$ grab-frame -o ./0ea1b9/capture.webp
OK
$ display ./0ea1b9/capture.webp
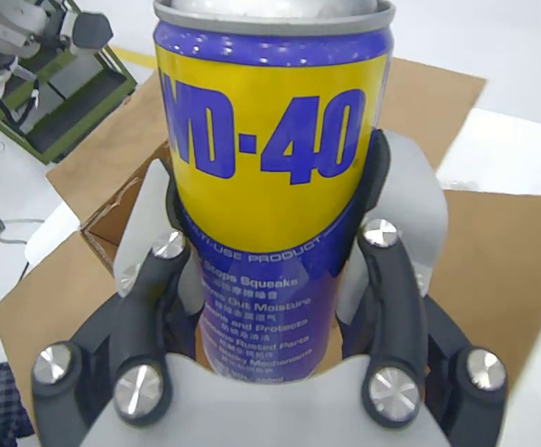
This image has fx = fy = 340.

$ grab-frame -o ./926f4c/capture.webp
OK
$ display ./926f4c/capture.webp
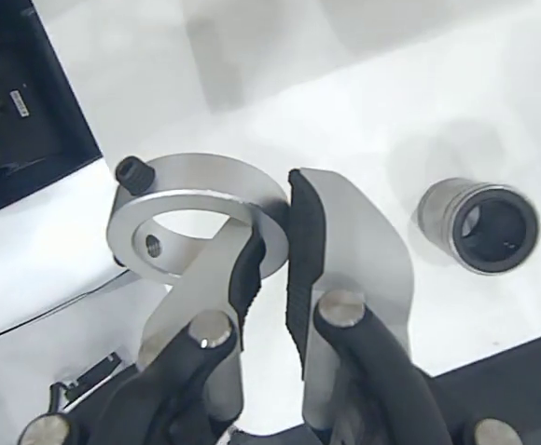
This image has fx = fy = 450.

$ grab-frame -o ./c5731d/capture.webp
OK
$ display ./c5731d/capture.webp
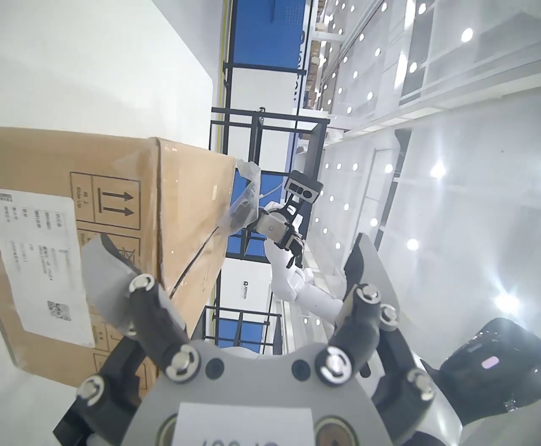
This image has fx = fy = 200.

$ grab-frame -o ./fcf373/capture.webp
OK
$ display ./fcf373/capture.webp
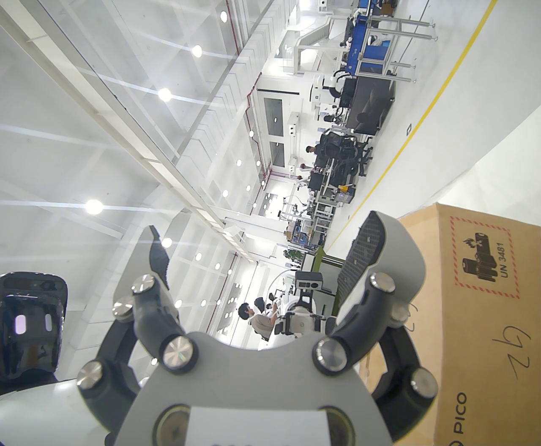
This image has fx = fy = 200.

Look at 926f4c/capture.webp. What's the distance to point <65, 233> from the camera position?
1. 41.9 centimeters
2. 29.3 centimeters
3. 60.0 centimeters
3
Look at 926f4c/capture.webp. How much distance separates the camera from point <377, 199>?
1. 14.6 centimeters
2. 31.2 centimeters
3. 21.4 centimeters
2
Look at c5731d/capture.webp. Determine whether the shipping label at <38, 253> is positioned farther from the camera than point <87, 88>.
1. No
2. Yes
1
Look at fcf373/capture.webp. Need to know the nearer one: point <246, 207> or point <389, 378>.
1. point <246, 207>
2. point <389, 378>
2
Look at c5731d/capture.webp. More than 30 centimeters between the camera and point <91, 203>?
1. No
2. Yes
1
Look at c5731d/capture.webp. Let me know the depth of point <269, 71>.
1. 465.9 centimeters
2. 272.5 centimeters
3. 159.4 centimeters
2
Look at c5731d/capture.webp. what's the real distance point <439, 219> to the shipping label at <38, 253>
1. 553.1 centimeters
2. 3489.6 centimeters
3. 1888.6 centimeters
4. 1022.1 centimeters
1
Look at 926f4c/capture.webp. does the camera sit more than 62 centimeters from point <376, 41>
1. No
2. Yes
1
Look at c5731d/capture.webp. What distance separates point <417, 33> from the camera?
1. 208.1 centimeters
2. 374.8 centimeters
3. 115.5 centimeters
2
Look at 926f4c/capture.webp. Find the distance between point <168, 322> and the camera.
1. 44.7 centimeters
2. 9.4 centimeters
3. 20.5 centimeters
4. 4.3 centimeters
2
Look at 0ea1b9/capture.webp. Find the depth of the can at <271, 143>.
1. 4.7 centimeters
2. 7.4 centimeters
2
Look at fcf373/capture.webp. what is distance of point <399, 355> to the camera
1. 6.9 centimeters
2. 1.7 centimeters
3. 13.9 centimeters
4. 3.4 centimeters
1
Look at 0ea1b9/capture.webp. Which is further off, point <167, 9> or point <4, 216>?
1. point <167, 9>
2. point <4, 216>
2
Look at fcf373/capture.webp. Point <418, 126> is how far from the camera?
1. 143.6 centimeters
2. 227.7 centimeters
2
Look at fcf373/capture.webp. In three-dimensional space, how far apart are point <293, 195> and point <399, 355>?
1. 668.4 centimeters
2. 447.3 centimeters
1
